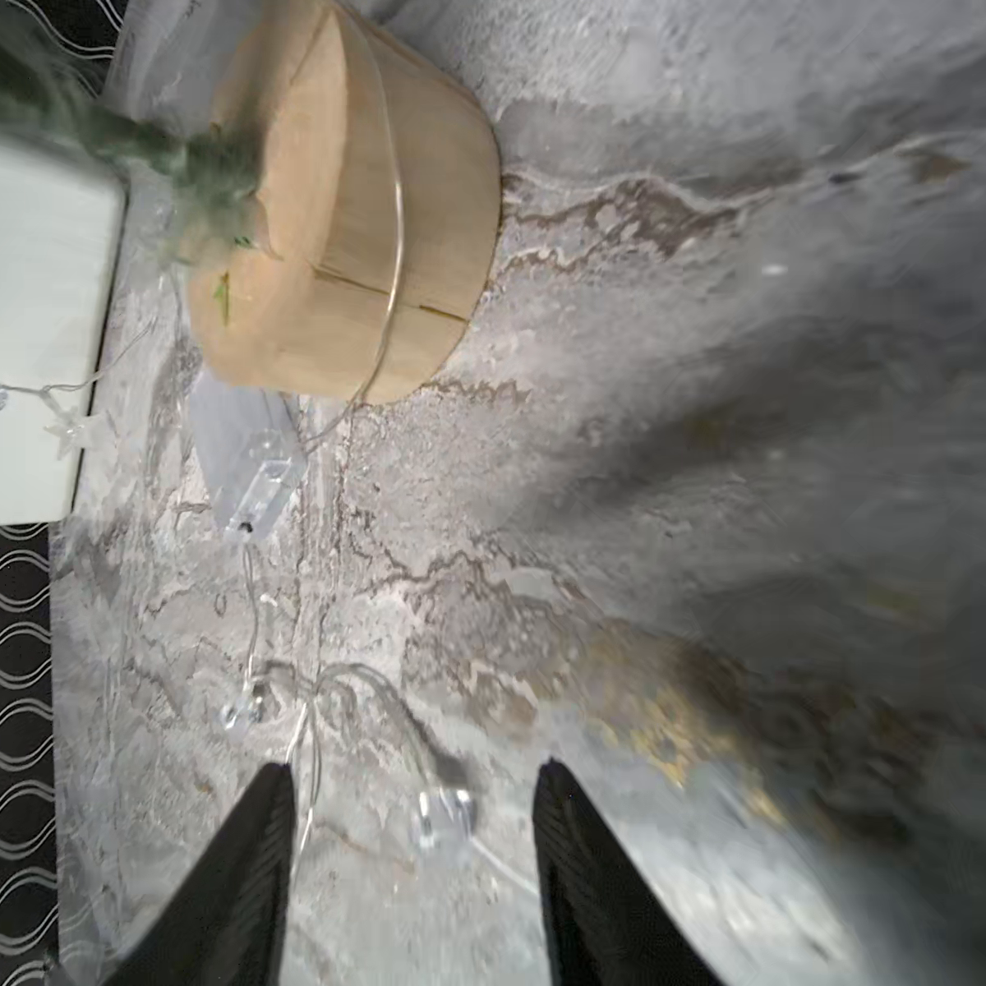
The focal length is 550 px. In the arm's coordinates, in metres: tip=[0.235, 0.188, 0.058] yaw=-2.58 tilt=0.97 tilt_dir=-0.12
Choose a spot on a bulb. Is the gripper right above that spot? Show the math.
Bulb: at (442, 812)
Spot straight below the gripper: (581, 734)
Error right in the picture ≈ -0.047 m
Error up in the picture ≈ -0.032 m
Picture right, in the arm's axes = (cos(yaw), sin(yaw)) = (cos(-2.58), sin(-2.58)) = (-0.846, -0.533)
Picture up, in the arm's axes = (-sin(yaw), cos(yaw)) = (0.533, -0.846)
Move = error right × picture right + error up × picture up = -0.047 × (-0.846, -0.533) + (-0.032) × (0.533, -0.846) = (0.023, 0.052) m
Goal = tip + move = (0.235, 0.188) + (0.023, 0.052) = (0.258, 0.240) m
Distance to move = √(0.023² + 0.052²) = 0.057 m
Lined up (within 0.02 m)? 0.057 ≥ 0.02, so no
